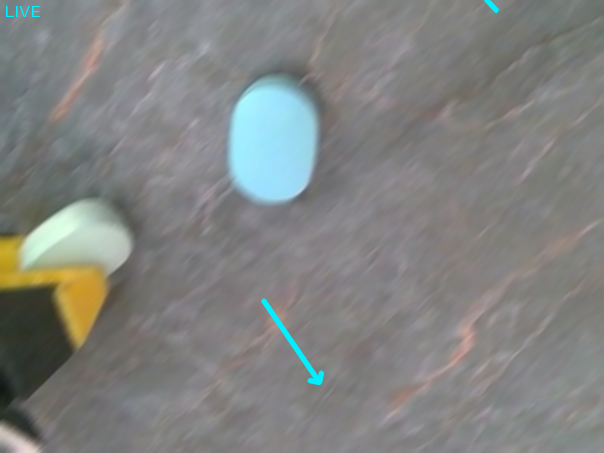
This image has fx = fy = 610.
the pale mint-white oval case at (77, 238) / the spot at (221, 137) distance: 3.5 inches
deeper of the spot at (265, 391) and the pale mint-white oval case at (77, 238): The spot at (265, 391)
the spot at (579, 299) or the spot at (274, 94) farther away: The spot at (579, 299)
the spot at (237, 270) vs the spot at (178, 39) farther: The spot at (237, 270)
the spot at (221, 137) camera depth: 12.2 inches
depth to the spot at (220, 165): 12.6 inches
